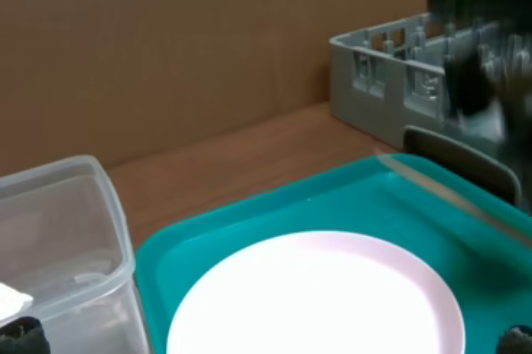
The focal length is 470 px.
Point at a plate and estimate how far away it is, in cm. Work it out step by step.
Position in the image: (317, 337)
Edges: (169, 333), (464, 333)
Span in pixels = 464 − 169 = 295 px
True span ≈ 18.4 cm
Depth = focal length × true span / span in pixels = 470 × 18.4 / 295 = 29.3 cm
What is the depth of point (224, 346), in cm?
30.6
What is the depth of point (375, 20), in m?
0.686
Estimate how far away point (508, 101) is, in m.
0.264
